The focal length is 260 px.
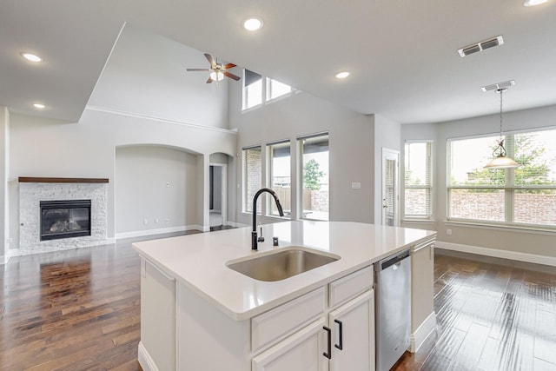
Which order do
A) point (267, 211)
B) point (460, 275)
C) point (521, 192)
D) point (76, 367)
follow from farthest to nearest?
point (267, 211) > point (521, 192) > point (460, 275) > point (76, 367)

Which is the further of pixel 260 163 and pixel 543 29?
pixel 260 163

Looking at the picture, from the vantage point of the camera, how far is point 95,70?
9.82 feet

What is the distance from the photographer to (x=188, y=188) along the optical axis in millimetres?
7699

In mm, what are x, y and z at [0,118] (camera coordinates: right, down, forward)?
(-4714, -1136, 4332)

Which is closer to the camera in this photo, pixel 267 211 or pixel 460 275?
pixel 460 275

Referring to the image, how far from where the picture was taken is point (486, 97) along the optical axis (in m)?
3.94

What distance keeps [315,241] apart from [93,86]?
12.1 ft

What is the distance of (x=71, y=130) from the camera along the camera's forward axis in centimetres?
541

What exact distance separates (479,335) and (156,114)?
7757mm

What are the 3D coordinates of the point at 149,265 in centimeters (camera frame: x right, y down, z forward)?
(-85, 53, 169)

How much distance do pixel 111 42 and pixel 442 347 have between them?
400 centimetres

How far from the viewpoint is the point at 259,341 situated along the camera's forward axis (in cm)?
95

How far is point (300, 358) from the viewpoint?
1102 mm

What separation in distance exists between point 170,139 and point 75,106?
2440 millimetres

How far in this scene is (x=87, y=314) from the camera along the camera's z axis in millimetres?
2670

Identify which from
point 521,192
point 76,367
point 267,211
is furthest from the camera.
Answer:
point 267,211

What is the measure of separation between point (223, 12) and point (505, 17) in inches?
88.5

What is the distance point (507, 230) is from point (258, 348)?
5650 millimetres

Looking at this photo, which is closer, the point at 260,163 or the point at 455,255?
the point at 455,255

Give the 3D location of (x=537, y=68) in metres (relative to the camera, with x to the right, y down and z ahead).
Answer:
(3.00, -1.36, 2.95)

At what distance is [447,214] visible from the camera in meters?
5.43

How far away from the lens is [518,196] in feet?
15.1
